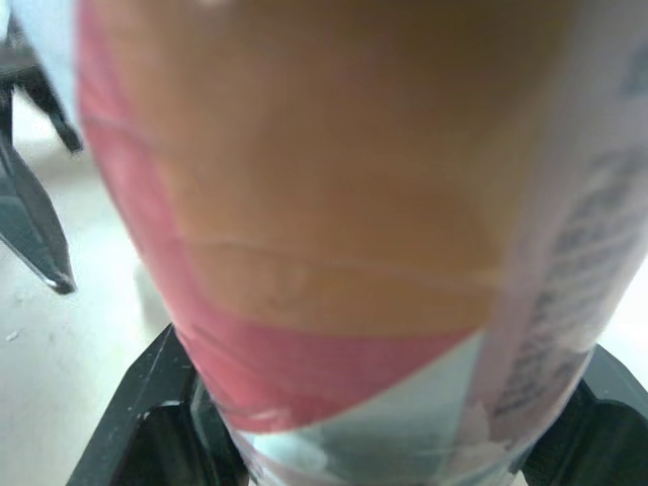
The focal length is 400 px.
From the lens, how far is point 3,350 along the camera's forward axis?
119 millimetres

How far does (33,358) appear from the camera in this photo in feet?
0.380

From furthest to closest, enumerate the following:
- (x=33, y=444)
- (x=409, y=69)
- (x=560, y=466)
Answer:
(x=33, y=444) > (x=560, y=466) > (x=409, y=69)

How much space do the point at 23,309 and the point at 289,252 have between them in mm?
132

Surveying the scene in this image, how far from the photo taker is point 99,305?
130 mm

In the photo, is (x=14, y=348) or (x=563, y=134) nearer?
(x=563, y=134)

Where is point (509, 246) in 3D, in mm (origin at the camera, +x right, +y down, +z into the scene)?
(21, 0, 44)

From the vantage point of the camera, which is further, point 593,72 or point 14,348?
point 14,348

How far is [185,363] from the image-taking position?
2.59 inches

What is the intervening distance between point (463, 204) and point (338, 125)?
0.051 feet

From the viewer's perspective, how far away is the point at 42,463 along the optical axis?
93mm

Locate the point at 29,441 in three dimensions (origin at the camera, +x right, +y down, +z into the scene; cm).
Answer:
(-7.3, 4.9, 9.7)

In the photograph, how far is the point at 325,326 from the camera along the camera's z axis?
1.83 inches

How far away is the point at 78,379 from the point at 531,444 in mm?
113

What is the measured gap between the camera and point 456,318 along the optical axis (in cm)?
4.7

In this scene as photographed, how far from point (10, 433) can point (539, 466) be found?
0.120 m

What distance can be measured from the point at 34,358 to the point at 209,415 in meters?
0.089

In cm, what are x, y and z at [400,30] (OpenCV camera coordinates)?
(0.7, -2.0, 3.8)

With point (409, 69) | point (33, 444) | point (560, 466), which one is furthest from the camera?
point (33, 444)

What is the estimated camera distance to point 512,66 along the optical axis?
0.039 meters

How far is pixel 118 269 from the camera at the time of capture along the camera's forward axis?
5.61 inches
